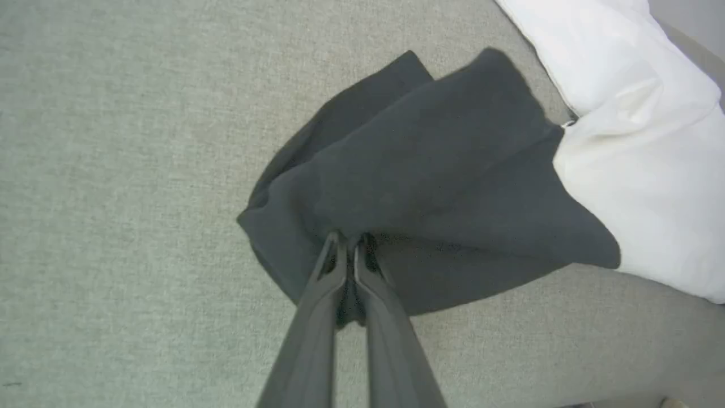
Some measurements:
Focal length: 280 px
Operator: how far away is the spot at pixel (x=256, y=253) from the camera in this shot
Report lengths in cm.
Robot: It's about 15 centimetres away.
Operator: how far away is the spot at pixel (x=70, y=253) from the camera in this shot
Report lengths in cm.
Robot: Somewhere near 13 centimetres.
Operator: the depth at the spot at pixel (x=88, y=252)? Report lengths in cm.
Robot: The spot at pixel (x=88, y=252) sits about 13 centimetres away.
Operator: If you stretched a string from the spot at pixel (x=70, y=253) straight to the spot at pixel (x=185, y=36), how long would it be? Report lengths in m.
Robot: They're about 0.13 metres apart.
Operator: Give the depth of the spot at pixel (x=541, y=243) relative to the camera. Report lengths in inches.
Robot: Looks like 7 inches.
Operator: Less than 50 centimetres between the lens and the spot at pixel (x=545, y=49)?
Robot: Yes
